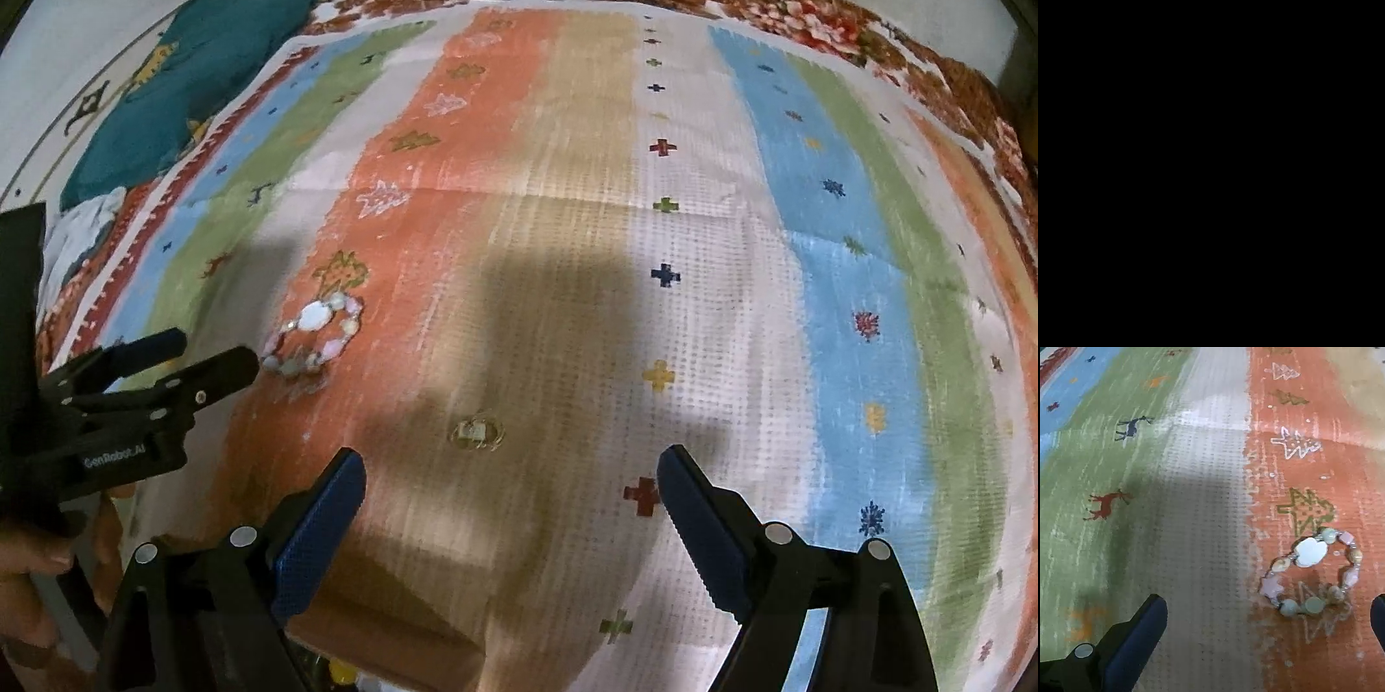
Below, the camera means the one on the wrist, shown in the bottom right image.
closer to camera: the spot at pixel 1254,678 or the striped cloth at 1200,509? the spot at pixel 1254,678
How far back from the lens is the spot at pixel 1285,679? Use m. 0.120 m
how far away is the spot at pixel 1042,499 from the camera in this shot
Use m. 0.185 m
Is the spot at pixel 1365,483 out past 0.46 m from the camera? no
For this image, determine the depth of the spot at pixel 1370,603. Use m. 0.139 m
Which is nearer to the camera, would you say: the spot at pixel 1338,686 or the spot at pixel 1159,389? the spot at pixel 1338,686
